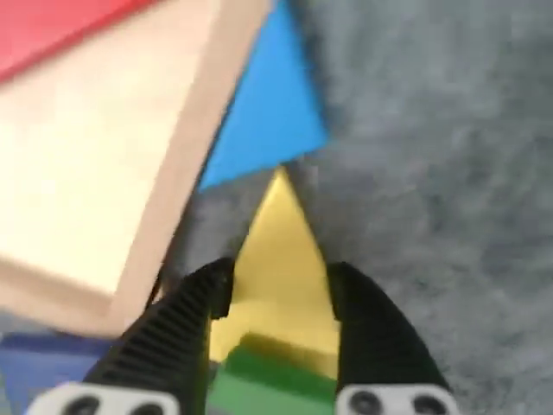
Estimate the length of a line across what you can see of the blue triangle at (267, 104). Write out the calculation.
Real size ≈ 2.2 cm
Edges: (235, 92), (324, 128)
Size in the image = √((324 - 235)² + (128 - 92)²) = 96 px
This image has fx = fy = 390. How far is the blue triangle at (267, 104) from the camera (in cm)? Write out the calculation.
Depth = focal length × real size / size in the image = 390 × 2.2 / 96 = 8.9 cm
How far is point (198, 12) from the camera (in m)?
0.09
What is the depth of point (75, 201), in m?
0.11
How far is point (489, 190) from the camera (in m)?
0.11
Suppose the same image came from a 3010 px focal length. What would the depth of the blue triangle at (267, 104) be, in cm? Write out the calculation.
Depth = focal length × real size / size in the image = 3010 × 2.2 / 96 = 69.0 cm
